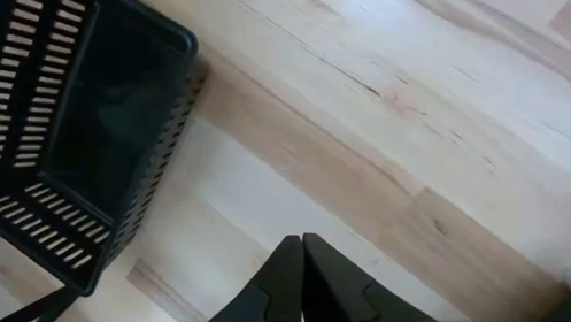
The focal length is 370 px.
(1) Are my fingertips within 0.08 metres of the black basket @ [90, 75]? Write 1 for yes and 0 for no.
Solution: 0
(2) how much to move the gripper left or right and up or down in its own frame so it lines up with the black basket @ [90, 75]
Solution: 0.124 metres to the left; 0.040 metres up
